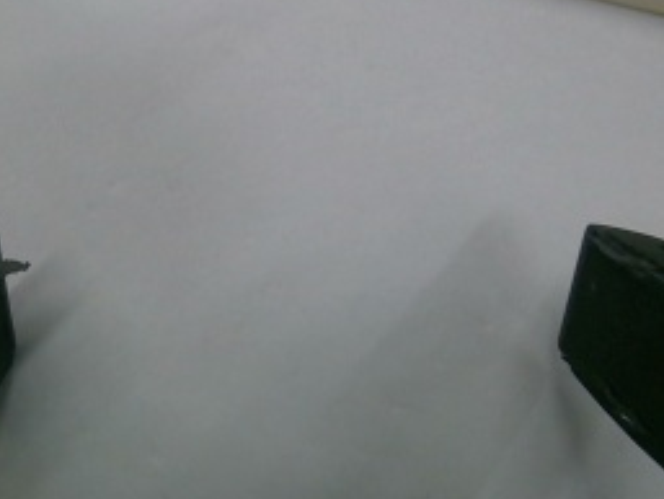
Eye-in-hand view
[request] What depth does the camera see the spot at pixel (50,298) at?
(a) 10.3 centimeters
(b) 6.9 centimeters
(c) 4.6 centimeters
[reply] a
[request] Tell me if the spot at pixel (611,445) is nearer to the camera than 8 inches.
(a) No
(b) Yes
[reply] b
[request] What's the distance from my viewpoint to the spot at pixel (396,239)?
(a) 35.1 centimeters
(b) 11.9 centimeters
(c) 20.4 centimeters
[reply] b
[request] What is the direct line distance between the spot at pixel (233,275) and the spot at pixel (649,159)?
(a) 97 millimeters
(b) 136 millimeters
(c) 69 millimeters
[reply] a
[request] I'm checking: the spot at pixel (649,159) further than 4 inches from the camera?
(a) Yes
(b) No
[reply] a
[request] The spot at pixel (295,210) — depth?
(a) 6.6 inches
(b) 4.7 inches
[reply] b
